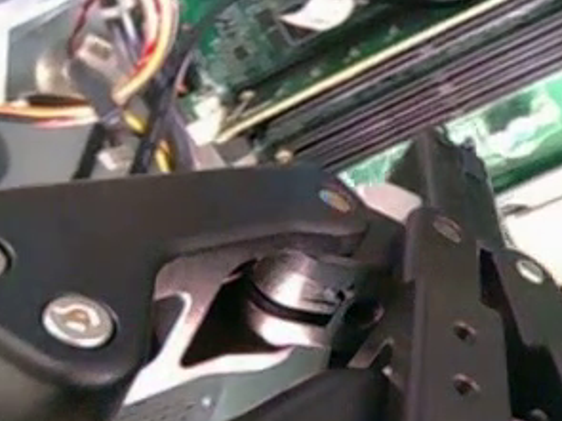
Tell me the distance between the camera and the spot at (61, 117).
The depth is 19.7 cm.
Looking at this photo, would you say the spot at (225, 100) is nearer to the camera than the spot at (305, 168)? Answer yes or no.
No
What depth would a depth sensor at the camera report for the spot at (526, 402)?
About 9.6 cm.
Which one is deeper in the image, the spot at (469, 313) or the spot at (543, 21)?
The spot at (543, 21) is farther.
Estimate the camera's range to the spot at (248, 61).
Maybe 22.6 cm.
Kindly provide the distance between the spot at (469, 313) and the spot at (305, 168).
It's about 3.7 cm.
